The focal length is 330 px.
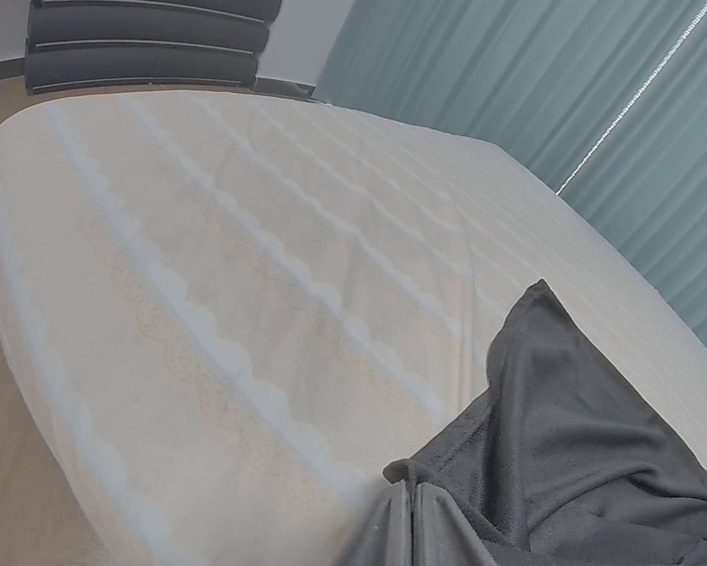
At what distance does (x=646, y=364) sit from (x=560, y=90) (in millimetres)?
1434

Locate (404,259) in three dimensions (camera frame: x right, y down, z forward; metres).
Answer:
(0.045, -0.022, 0.291)

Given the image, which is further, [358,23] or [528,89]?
[358,23]

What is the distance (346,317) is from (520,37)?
1796 mm

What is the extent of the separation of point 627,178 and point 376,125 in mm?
1314

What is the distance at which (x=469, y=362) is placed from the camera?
223 mm

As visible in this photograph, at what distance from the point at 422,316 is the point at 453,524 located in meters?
0.189

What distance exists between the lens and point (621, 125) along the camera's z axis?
3.631 feet

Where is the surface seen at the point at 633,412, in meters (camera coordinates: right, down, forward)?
(0.311, 0.140, 0.268)

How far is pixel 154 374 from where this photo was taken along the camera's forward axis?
144 mm

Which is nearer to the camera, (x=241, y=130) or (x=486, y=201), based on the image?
(x=241, y=130)

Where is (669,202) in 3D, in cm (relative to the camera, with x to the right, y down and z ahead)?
(137.5, -41.5, 104.9)

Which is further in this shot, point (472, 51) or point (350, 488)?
point (472, 51)

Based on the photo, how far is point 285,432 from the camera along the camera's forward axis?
0.147 metres

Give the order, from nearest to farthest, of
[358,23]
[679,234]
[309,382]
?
[309,382] < [679,234] < [358,23]

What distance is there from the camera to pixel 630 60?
3.239ft

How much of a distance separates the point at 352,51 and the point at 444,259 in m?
2.126

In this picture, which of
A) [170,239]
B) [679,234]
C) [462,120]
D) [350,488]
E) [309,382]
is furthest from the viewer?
[462,120]

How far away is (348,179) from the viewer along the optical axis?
366mm

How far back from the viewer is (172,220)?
215mm

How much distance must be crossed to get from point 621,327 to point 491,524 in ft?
1.647

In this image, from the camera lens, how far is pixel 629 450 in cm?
21.9

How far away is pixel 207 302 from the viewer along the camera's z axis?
0.182 metres
